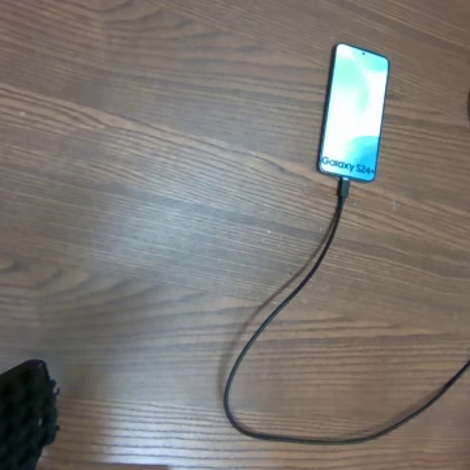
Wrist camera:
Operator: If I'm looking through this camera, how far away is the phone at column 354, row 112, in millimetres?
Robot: 501 millimetres
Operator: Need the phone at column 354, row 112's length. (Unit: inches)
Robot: 6.0 inches
